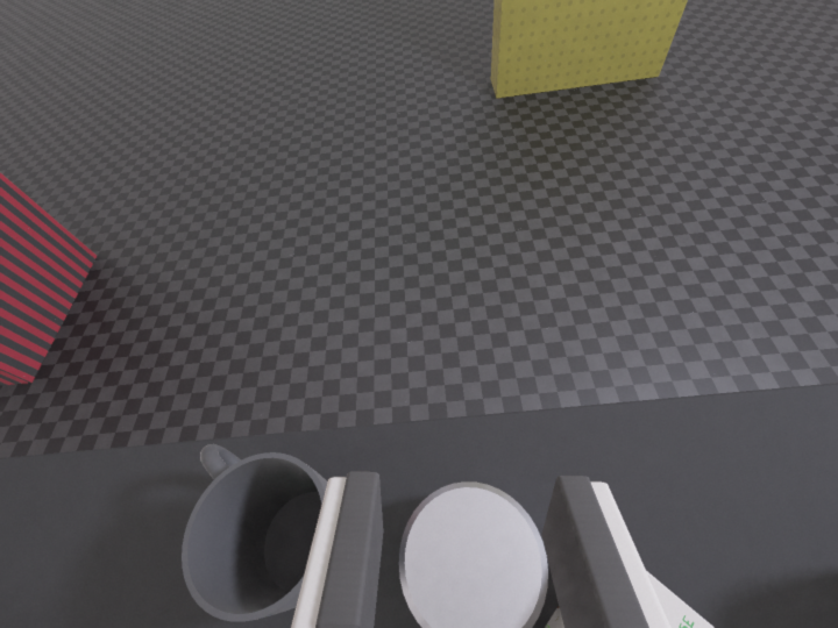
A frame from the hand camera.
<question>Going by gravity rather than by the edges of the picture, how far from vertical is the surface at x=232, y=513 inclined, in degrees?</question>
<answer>3</answer>
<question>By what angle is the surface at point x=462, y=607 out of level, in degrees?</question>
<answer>0</answer>
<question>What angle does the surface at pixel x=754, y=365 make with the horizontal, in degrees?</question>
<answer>0</answer>
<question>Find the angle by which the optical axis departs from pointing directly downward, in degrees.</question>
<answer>34</answer>
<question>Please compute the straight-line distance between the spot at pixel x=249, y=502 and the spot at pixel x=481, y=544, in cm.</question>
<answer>14.5</answer>
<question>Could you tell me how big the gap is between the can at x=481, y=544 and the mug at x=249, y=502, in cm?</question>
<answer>3.1</answer>
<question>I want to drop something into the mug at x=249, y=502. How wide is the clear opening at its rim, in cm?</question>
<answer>7.0</answer>
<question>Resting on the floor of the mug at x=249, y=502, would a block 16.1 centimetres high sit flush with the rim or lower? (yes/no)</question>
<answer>No</answer>
